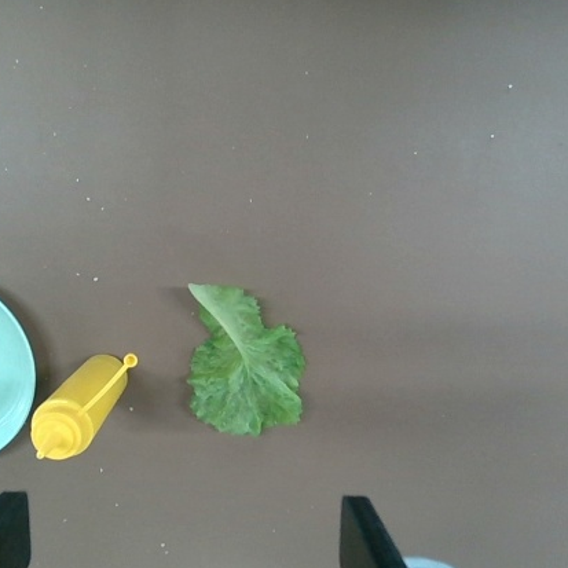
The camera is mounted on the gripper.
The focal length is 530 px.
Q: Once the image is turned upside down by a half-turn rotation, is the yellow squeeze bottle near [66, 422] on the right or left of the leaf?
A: right
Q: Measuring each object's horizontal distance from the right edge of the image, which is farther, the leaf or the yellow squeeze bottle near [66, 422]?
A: the yellow squeeze bottle
